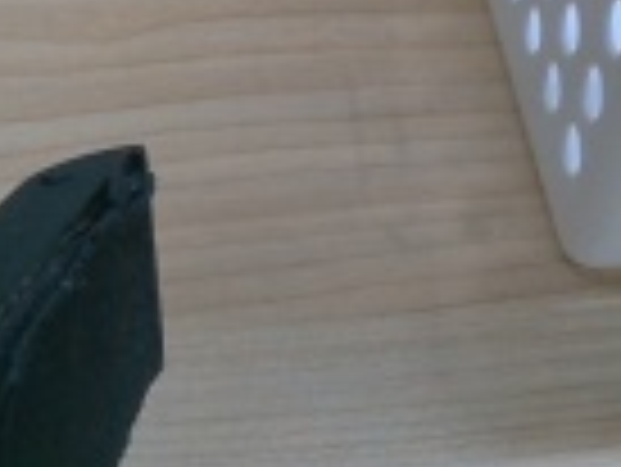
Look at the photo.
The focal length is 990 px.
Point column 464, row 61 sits 21.3 cm from the camera.
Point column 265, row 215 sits 18.8 cm from the camera.
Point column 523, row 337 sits 17.6 cm from the camera.
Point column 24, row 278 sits 7.5 cm from the camera.
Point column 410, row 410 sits 16.7 cm from the camera.
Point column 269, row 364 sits 17.1 cm from the camera.
